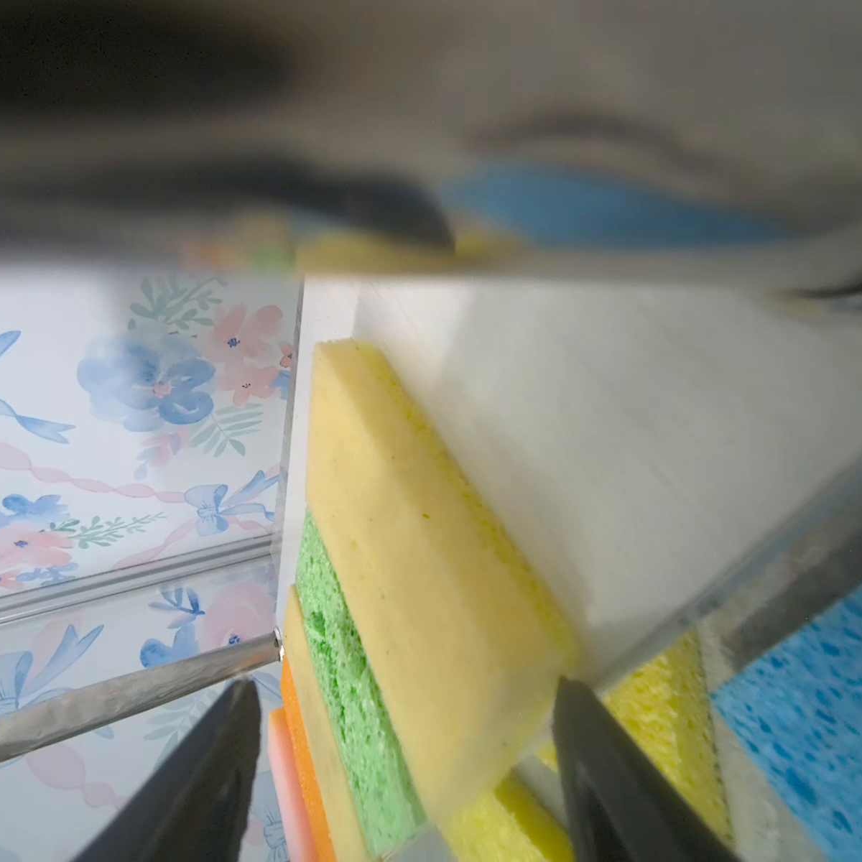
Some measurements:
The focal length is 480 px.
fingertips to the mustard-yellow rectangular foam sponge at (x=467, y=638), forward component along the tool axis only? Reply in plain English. Along the gripper's pointing direction, the mustard-yellow rectangular foam sponge at (x=467, y=638) lies ahead of the fingertips by 1.3 centimetres.
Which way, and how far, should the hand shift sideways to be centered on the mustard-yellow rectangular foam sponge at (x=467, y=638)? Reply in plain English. In the left-right direction, the mustard-yellow rectangular foam sponge at (x=467, y=638) is displaced from the claw by 1.1 centimetres right.
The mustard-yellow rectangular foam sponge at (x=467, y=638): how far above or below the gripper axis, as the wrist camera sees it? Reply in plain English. In the tool frame, the up-or-down offset from the tool line to the mustard-yellow rectangular foam sponge at (x=467, y=638) is 0.3 centimetres up.
